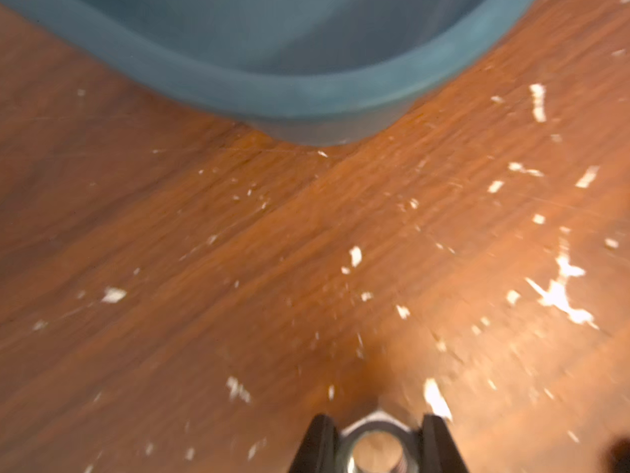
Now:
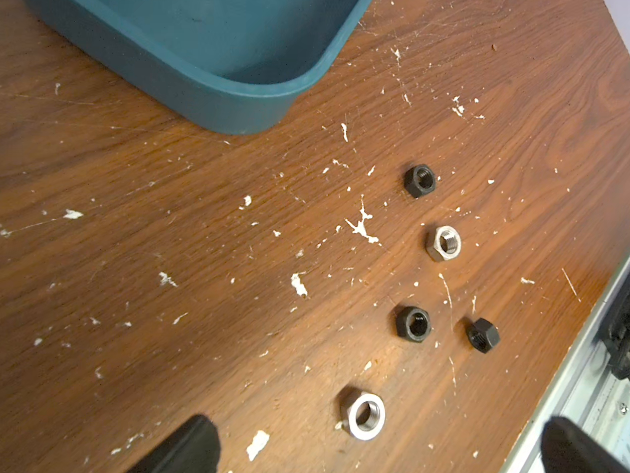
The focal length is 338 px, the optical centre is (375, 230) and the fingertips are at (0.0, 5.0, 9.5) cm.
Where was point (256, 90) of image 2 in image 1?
[333, 92]
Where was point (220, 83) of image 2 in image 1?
[250, 94]
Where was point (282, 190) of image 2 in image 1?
[415, 233]
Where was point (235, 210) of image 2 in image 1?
[335, 275]
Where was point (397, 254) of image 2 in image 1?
[627, 342]
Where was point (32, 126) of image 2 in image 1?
[57, 164]
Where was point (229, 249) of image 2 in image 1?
[326, 341]
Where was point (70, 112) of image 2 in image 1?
[100, 134]
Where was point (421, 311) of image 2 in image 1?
out of view
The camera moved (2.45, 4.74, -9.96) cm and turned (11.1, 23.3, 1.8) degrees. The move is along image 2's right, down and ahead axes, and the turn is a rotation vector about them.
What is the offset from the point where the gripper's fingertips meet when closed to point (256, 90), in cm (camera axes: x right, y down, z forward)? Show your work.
Same point in image 1: (333, 92)
Lens distortion: small
Corrected for the turn = (333, 92) rotated by (-11.1, -23.3, -1.8) degrees = (180, 154)
Parallax in x = 180 - 256 = -76 px
Pixels from centre = 180 - 375 = -195 px
Depth = (focal length * move right - pixels from centre * move ahead) / parallax = (338 * 2.45 - (-195) * (-9.96)) / (-76) = (828.1 - 1942.2) / (-76) = -1114.1 / (-76) = 14.7 cm
Right of the camera: about -5.1 cm
Down from the camera: about -5.7 cm
Offset = (right, down, depth) - fingertips = (-5.1, -5.7, 14.7) - (0.0, 5.0, 9.5) = (-5.1, -10.7, 5.2) cm
Between the fingers? no
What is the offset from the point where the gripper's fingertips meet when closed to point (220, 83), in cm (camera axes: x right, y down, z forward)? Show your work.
Same point in image 1: (250, 94)
Lens distortion: small
Corrected for the turn = (250, 94) rotated by (-11.1, -23.3, -1.8) degrees = (65, 146)
Parallax in x = 65 - 220 = -155 px
Pixels from centre = 65 - 375 = -310 px
Depth = (focal length * move right - pixels from centre * move ahead) / parallax = (338 * 2.45 - (-310) * (-9.96)) / (-155) = (828.1 - 3087.6) / (-155) = -2259.5 / (-155) = 14.6 cm
Right of the camera: about -6.7 cm
Down from the camera: about -6.0 cm
Offset = (right, down, depth) - fingertips = (-6.7, -6.0, 14.6) - (0.0, 5.0, 9.5) = (-6.7, -11.0, 5.1) cm
Between the fingers? no
